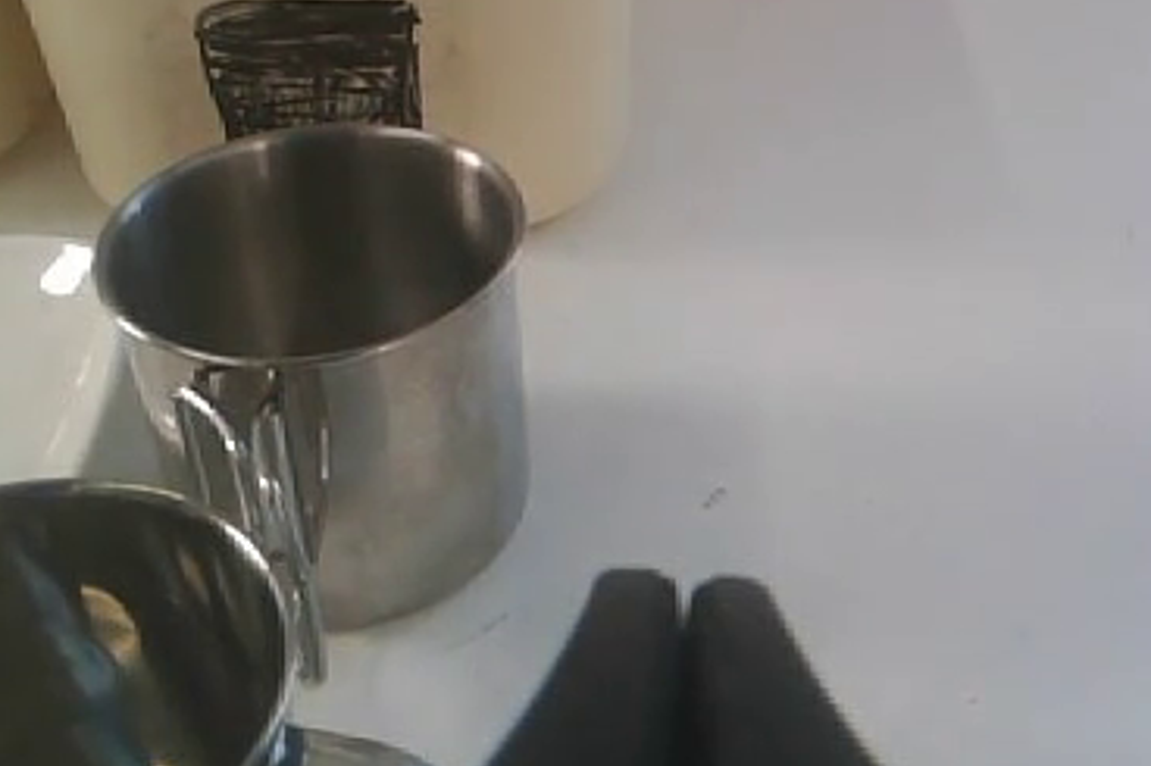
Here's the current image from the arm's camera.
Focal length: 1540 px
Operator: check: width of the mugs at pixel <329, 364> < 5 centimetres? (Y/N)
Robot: N
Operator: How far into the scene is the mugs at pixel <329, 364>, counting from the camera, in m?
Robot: Around 0.30 metres
